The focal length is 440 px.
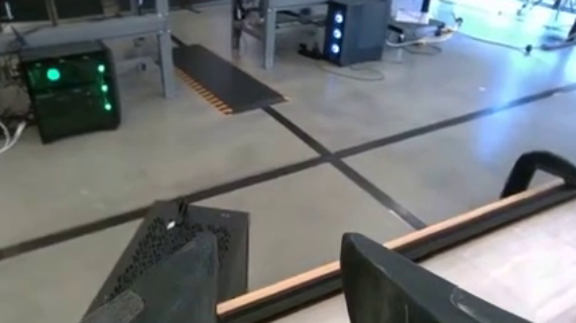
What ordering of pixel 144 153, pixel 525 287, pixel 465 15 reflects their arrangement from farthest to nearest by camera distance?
pixel 465 15, pixel 144 153, pixel 525 287

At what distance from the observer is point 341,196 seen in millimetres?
2096

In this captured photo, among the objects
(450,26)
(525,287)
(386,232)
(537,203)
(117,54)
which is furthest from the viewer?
(450,26)

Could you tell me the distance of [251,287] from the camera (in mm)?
1554

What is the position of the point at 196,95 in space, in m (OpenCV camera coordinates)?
(-0.645, -0.457, 3.007)

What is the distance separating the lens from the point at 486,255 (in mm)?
570

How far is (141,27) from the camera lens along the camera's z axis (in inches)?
103.94

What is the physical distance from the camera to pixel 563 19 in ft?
15.344

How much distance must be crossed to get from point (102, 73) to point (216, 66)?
47.39 inches

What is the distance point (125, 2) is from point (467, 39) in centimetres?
322.2

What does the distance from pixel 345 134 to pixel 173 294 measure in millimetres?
2593

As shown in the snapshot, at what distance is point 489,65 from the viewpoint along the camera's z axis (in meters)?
3.819

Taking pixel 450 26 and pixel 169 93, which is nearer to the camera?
pixel 169 93

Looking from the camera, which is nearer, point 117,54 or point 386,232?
point 386,232

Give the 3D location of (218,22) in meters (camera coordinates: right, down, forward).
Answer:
(-0.750, -1.470, 4.592)

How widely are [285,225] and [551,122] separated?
80.49 inches

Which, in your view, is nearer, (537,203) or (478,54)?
(537,203)

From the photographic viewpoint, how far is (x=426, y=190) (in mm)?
2178

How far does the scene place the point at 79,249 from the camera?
1.650 meters

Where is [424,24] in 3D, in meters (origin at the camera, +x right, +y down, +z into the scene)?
(1.262, -1.278, 4.282)

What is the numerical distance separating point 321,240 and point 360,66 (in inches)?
86.75

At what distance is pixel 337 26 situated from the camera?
3.534m

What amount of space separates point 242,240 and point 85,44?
1994mm
